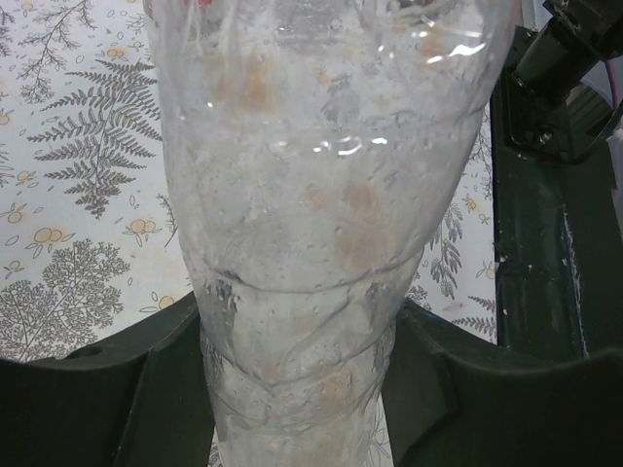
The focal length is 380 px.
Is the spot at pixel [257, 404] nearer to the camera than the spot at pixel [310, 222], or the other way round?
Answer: spot at pixel [310, 222]
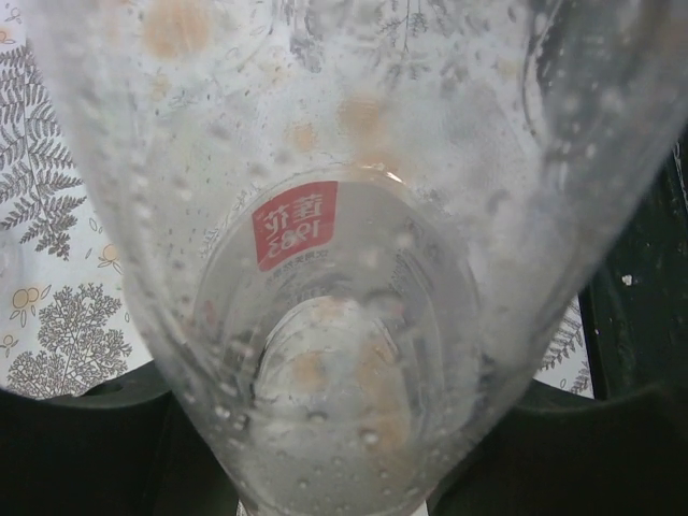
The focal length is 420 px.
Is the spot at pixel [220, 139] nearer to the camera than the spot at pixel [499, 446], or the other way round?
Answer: spot at pixel [499, 446]
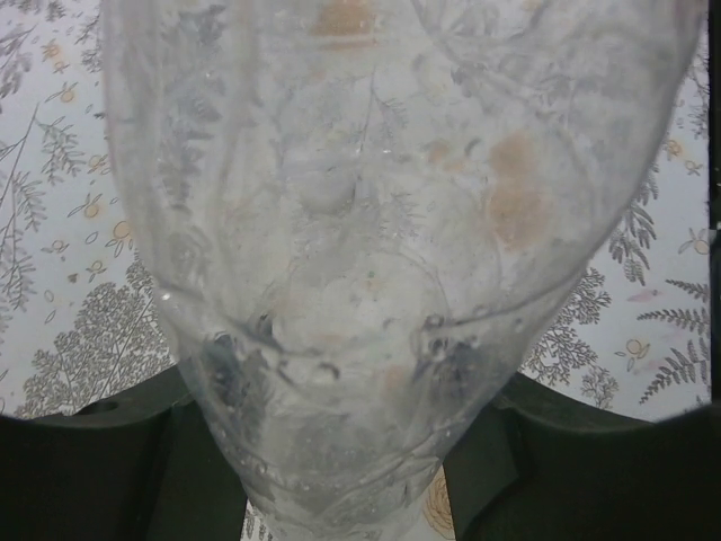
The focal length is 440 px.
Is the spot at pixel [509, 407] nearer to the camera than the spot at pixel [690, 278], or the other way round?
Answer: spot at pixel [509, 407]
